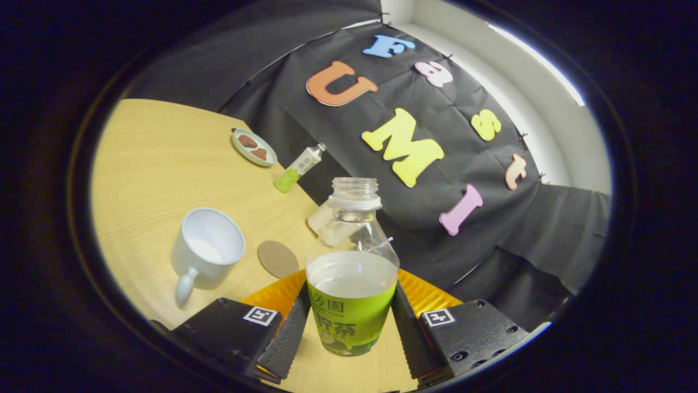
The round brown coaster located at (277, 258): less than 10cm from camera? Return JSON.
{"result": false}

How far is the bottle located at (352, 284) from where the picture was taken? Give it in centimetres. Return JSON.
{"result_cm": 9.0}

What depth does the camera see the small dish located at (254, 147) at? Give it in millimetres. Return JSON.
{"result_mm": 594}

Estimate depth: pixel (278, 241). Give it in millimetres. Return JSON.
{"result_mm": 373}

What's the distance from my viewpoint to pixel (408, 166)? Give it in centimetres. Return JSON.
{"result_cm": 76.8}

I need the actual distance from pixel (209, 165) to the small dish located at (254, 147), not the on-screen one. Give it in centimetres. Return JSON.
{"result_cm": 30.1}

